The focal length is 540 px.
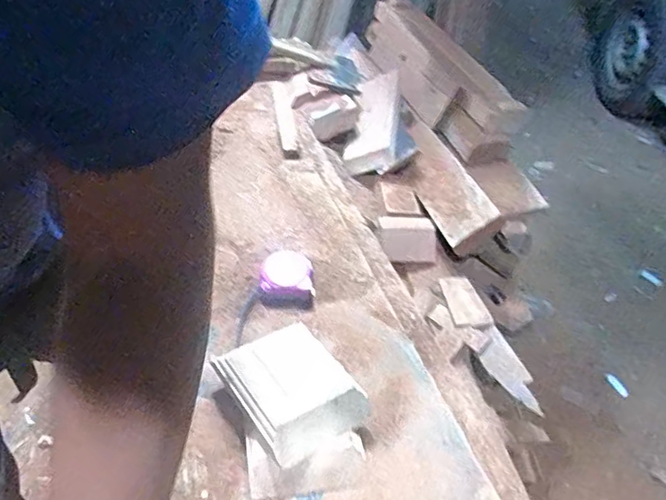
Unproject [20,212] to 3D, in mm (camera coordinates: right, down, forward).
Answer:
(-263, -32, 445)

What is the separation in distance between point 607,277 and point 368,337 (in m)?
1.69

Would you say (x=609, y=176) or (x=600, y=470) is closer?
(x=600, y=470)

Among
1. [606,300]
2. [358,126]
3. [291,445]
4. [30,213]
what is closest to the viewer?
[30,213]

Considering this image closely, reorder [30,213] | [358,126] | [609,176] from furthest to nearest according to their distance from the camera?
[609,176]
[358,126]
[30,213]

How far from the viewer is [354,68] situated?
134.5cm

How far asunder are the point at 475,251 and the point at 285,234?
0.52 m

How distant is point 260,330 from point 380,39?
1082 millimetres

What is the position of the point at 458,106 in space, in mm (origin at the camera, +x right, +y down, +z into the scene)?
(283, -324, 1215)

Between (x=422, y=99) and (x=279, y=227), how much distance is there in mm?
596

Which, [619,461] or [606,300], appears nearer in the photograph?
[619,461]

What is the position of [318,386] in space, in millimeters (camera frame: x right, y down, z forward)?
(-15, 137, 537)

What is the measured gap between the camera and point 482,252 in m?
1.19

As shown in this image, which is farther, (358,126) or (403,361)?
(358,126)

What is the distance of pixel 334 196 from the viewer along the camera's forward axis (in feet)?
3.11

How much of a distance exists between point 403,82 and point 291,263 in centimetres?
76.9

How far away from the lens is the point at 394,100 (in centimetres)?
129.0

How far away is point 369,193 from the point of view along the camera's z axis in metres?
1.15

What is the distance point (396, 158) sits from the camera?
3.730ft

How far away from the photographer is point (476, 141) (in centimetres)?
116.8

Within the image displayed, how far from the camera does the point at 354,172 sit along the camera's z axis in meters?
1.18

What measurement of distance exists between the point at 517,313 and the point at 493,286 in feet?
0.26

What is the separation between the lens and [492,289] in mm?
1215
